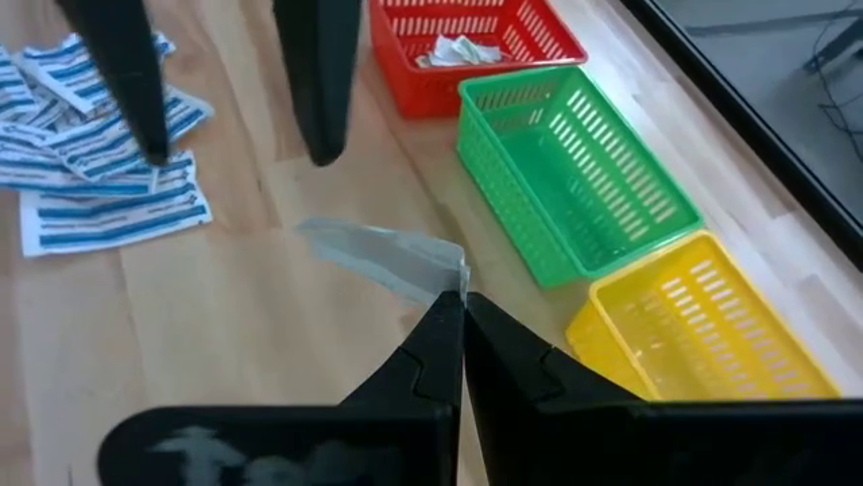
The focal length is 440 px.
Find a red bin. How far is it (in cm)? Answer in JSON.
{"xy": [517, 26], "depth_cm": 39.3}
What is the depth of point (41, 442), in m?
0.194
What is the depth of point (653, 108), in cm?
42.9
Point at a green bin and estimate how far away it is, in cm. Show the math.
Pixel: (591, 207)
Opposite edges: (493, 209), (627, 125)
Apparent span = sqrt((627 - 493)^2 + (209 - 125)^2) = 158 px
True span: about 11.6 cm
Distance = focal length * true span / apparent span = 440 * 11.6 / 158 = 32.3 cm
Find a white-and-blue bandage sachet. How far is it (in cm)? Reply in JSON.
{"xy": [70, 224], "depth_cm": 23.7}
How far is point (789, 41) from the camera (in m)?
2.548
